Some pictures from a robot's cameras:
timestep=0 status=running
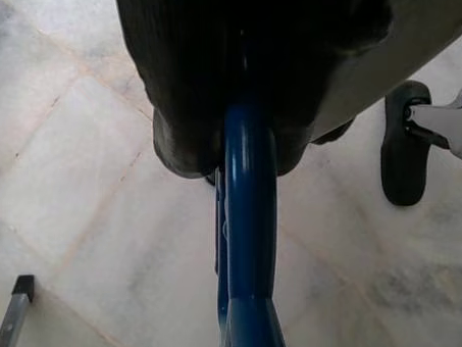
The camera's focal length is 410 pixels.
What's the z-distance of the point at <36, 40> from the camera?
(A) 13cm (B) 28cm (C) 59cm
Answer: (C) 59cm
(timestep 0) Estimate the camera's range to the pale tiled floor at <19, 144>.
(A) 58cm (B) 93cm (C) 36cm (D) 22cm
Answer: (A) 58cm
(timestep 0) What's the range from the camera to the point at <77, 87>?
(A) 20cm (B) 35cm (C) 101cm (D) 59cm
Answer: (D) 59cm
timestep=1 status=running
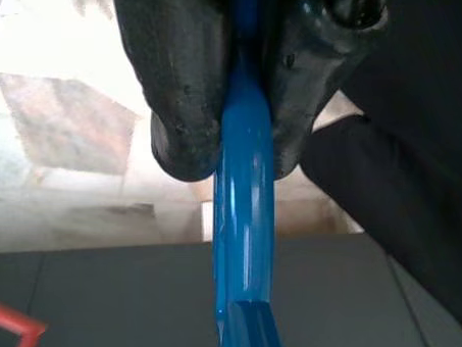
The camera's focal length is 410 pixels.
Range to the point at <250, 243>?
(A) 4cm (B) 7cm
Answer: (B) 7cm
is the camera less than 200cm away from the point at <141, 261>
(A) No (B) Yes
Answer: (B) Yes
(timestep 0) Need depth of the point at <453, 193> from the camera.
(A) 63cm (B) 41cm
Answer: (A) 63cm
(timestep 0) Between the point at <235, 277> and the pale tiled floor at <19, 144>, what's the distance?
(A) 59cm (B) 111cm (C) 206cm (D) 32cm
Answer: (A) 59cm
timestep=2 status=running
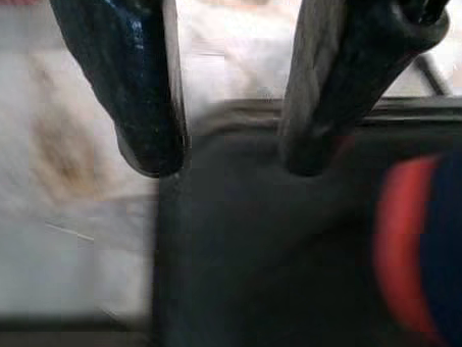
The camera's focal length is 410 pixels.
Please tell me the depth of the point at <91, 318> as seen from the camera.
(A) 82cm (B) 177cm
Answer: (A) 82cm
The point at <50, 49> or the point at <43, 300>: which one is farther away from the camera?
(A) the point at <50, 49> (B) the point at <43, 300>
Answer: (B) the point at <43, 300>
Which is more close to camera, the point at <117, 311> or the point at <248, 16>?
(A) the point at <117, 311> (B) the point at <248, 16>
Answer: (B) the point at <248, 16>
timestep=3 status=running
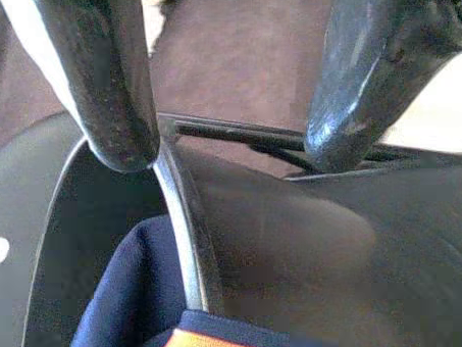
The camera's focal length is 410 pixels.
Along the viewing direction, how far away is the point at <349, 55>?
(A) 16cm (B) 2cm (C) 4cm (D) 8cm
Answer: (D) 8cm
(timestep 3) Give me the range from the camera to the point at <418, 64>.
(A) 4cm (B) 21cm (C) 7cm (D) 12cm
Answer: (C) 7cm
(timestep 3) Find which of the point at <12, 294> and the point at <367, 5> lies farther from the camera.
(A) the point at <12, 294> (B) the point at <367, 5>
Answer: (A) the point at <12, 294>
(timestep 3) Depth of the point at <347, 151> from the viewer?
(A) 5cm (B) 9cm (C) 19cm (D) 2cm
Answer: (B) 9cm
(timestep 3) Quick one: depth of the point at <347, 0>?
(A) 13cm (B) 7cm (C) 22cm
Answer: (B) 7cm
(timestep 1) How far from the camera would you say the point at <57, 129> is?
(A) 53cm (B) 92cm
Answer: (B) 92cm
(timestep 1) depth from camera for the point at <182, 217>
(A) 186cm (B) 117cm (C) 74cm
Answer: (B) 117cm
